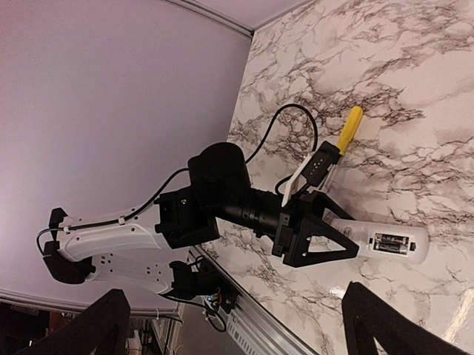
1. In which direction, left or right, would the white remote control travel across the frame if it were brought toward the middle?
left
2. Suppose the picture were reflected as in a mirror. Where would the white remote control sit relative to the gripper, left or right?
left
